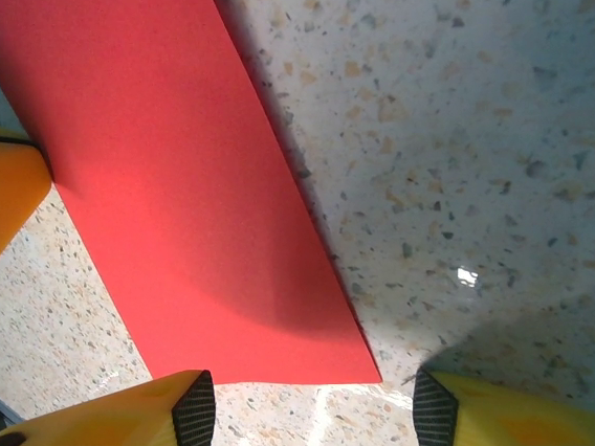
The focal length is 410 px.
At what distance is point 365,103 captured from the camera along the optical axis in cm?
7.4

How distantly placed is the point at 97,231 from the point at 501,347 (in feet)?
0.415

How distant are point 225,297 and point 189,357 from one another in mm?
38

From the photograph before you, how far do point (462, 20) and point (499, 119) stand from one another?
0.016 metres

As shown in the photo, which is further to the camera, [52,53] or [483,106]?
[52,53]

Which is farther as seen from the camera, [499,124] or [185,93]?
[185,93]

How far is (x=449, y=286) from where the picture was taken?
7.8 cm

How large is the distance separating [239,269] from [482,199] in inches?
2.51

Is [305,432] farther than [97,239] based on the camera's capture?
No

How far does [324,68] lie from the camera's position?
76 mm

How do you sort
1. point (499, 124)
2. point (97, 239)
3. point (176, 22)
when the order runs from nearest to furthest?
point (499, 124) < point (176, 22) < point (97, 239)

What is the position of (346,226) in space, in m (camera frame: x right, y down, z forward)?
(0.010, 0.001, 0.086)

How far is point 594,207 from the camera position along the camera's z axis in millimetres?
61

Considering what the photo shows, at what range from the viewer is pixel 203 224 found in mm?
110

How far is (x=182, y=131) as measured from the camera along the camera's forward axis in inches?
3.99

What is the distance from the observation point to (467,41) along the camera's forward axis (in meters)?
0.062

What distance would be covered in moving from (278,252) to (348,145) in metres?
0.033

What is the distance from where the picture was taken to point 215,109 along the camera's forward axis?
3.68 inches

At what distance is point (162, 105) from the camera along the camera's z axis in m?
0.102

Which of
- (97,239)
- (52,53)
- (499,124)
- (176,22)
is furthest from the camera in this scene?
(97,239)

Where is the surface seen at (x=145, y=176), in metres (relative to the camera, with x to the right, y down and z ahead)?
(-0.043, -0.013, 0.116)

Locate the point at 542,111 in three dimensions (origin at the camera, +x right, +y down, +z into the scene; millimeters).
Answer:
(36, -17, 60)
